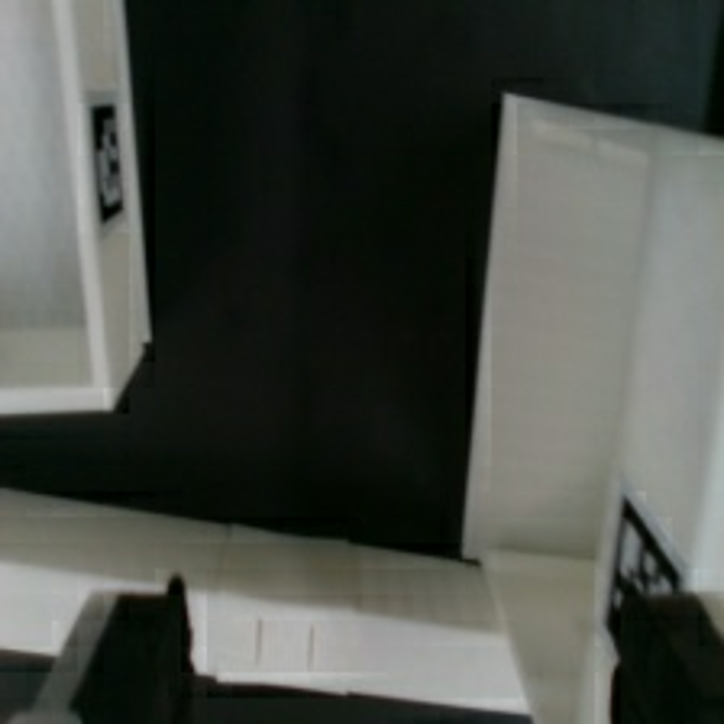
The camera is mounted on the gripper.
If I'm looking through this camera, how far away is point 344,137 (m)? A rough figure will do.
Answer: 0.20 m
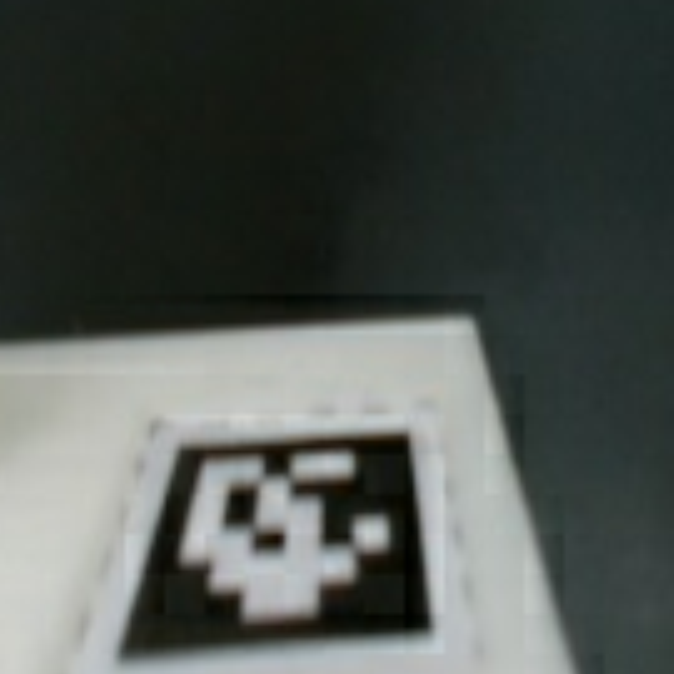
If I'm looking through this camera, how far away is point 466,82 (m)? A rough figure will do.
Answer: 0.13 m
